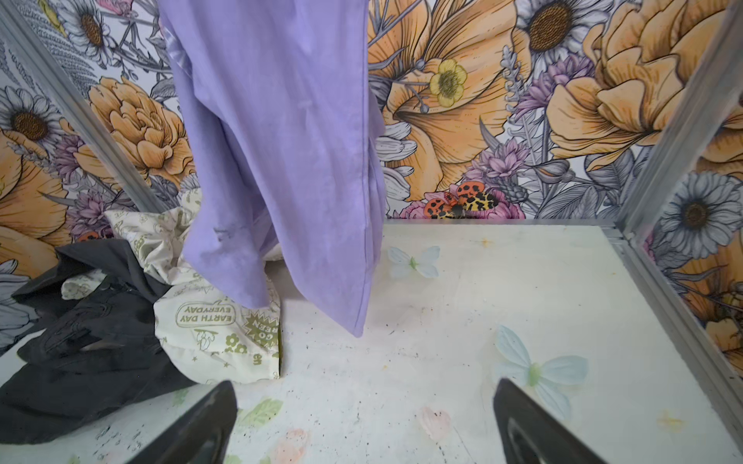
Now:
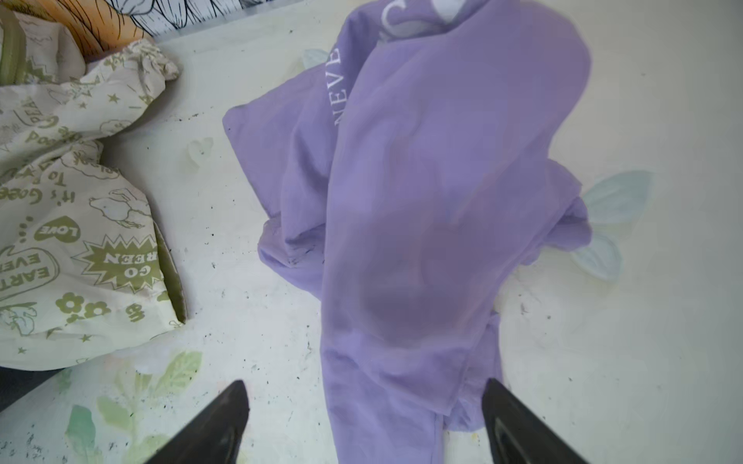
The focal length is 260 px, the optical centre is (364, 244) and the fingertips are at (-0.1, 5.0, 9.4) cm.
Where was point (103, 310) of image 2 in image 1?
[244, 350]
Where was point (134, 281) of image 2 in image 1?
[262, 340]
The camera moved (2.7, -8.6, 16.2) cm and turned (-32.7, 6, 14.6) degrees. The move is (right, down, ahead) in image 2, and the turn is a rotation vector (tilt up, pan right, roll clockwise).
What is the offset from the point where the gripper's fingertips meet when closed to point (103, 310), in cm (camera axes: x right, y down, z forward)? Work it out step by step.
Same point in image 1: (244, 350)
Lens distortion: small
Without the rotation = (244, 350) rotated by (32.7, -6, -14.6) degrees = (233, 227)
Parallax in x = 233 − 103 = 130 px
Pixels from centre = 233 − 364 = -131 px
Depth = (focal length × move right − pixels from centre × move ahead) / parallax = (260 × 2.7 − (-131) × 16.2) / 130 = (702 − (-2122.2)) / 130 = 2824.2 / 130 = 21.7 cm
Right of the camera ≈ -21.8 cm
Down from the camera ≈ 5.1 cm
Offset = (right, down, depth) − fingertips = (-21.8, 5.1, 21.7) − (-0.1, 5.0, 9.4) = (-21.7, 0.1, 12.3) cm
Would the fingertips close on that exact spot? no
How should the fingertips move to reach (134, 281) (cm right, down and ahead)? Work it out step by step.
Same point in image 1: (262, 340)
Lens distortion: small
Without the rotation = (262, 340) rotated by (32.7, -6, -14.6) degrees = (245, 215)
Parallax in x = 245 − 134 = 111 px
Pixels from centre = 245 − 364 = -119 px
Depth = (focal length × move right − pixels from centre × move ahead) / parallax = (260 × 2.7 − (-119) × 16.2) / 111 = (702 − (-1927.8)) / 111 = 2629.8 / 111 = 23.7 cm
Right of the camera ≈ -21.0 cm
Down from the camera ≈ 3.1 cm
Offset = (right, down, depth) − fingertips = (-21.0, 3.1, 23.7) − (-0.1, 5.0, 9.4) = (-20.9, -1.9, 14.3) cm
Would the fingertips close on that exact spot? no
